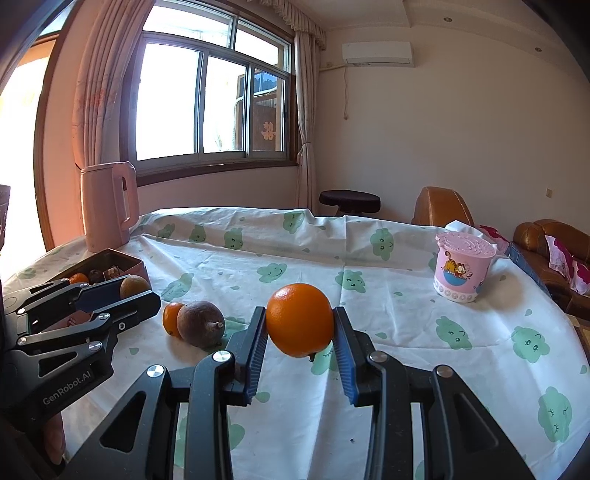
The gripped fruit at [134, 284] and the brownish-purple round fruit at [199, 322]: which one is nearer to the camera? The gripped fruit, it seems.
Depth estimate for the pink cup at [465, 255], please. Approximately 24.4 centimetres.
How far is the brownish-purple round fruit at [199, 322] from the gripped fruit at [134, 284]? Best guess: 7.5 centimetres.
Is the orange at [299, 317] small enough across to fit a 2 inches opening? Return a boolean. True
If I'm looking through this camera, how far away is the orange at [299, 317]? 10.1 centimetres.
